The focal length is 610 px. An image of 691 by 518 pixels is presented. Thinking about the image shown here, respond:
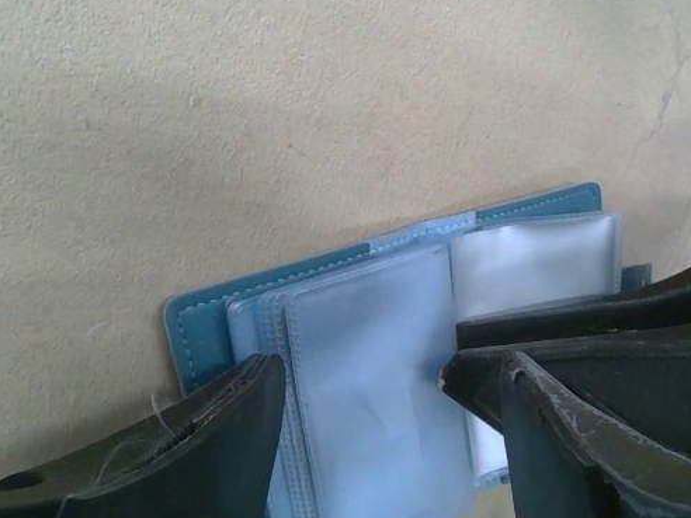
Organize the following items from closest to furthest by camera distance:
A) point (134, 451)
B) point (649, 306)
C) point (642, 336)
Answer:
point (134, 451) < point (642, 336) < point (649, 306)

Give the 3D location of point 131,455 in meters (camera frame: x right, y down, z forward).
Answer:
(-0.029, 0.027, 0.087)

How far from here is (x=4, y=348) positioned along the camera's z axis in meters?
0.134

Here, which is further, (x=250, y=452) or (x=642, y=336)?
(x=642, y=336)

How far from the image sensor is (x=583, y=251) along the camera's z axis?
0.208 meters

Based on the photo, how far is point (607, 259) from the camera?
213 millimetres

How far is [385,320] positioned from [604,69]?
14.2 centimetres

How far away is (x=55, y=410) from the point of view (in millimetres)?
141

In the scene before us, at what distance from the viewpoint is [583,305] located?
0.598ft

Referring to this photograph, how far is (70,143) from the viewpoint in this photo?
0.135 meters

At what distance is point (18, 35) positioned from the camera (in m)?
0.127

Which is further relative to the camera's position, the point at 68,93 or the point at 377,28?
the point at 377,28

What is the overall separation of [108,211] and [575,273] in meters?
0.151

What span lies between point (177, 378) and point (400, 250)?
70 mm

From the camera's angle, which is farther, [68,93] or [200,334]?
[200,334]

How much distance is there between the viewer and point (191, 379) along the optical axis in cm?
15.5

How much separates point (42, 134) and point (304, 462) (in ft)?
0.331

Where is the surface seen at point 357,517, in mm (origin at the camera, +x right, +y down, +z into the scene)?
(4, 76, 176)

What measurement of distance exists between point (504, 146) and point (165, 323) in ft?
0.408

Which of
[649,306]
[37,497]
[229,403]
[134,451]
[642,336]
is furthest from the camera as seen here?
[649,306]

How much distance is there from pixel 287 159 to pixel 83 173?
0.048 meters

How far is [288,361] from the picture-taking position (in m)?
0.162

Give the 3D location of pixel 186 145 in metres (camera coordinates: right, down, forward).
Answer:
(-0.037, -0.027, 0.147)
